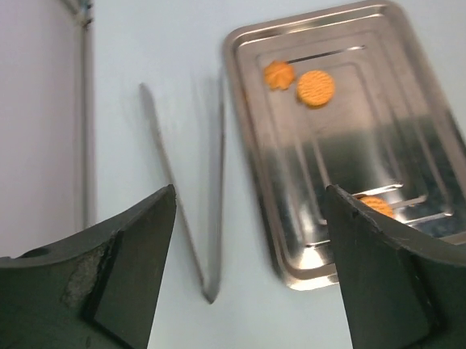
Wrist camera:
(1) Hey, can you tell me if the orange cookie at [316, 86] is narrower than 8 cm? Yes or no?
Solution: yes
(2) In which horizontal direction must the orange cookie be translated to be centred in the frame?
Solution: left
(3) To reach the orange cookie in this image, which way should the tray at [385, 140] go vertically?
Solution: up
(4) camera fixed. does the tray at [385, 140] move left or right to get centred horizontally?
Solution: left
